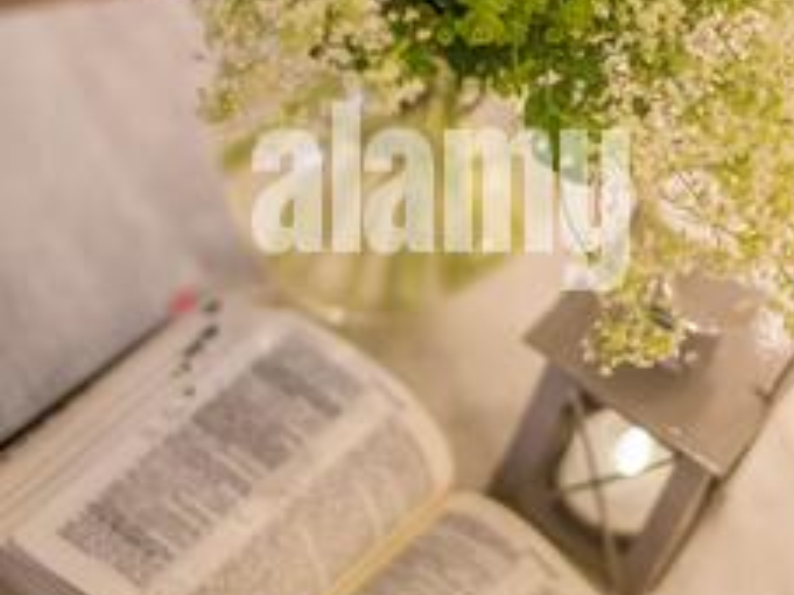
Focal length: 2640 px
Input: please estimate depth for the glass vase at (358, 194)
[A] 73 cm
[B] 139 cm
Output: B
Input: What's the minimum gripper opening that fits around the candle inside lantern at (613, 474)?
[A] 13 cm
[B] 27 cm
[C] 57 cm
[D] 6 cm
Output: D
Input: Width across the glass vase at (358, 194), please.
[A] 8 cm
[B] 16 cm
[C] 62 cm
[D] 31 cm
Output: B
